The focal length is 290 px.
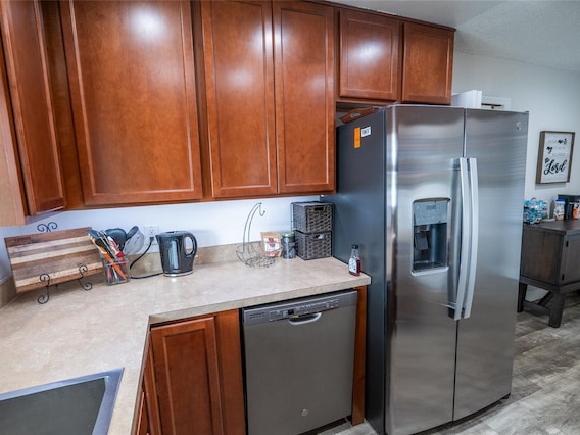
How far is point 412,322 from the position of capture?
1468 mm

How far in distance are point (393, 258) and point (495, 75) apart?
2365mm

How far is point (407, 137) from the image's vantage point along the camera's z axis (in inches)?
52.4

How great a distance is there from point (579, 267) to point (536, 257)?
34 centimetres

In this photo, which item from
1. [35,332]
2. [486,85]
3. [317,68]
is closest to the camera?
[35,332]

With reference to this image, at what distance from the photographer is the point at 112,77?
1.29 metres

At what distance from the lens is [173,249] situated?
157 cm

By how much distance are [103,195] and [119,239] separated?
30 centimetres

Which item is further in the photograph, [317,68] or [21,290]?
[317,68]

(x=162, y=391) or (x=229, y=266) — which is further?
(x=229, y=266)

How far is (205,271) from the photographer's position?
5.54ft

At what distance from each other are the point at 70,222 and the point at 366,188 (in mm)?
1612

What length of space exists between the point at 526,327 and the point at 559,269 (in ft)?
2.00

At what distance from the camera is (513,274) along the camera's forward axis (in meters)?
1.66

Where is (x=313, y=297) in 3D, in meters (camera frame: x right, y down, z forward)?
(0.12, 0.41, 1.45)

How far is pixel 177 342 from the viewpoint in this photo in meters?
1.23

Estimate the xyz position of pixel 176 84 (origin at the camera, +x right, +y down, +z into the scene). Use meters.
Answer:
(-0.56, -0.65, 1.38)

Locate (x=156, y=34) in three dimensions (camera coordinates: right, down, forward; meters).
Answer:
(-0.62, -0.86, 1.32)

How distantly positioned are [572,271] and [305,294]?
2.77m

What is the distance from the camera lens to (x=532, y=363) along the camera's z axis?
222cm

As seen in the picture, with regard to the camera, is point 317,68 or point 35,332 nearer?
point 35,332

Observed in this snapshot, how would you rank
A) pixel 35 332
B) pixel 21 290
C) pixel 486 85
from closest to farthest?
pixel 35 332 < pixel 21 290 < pixel 486 85

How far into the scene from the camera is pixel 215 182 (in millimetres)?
1506
